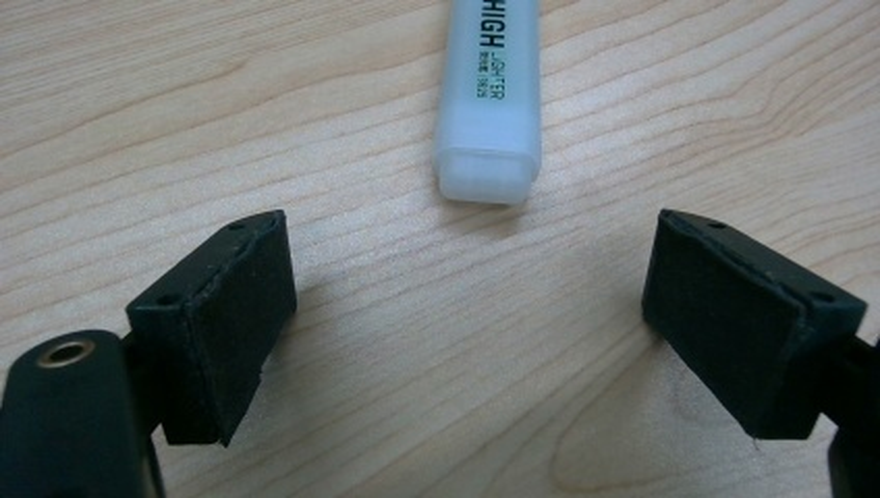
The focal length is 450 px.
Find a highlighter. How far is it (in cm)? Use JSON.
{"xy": [486, 135], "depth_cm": 10.4}
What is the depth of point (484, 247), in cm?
10.9
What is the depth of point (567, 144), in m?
0.121
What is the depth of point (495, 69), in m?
0.113
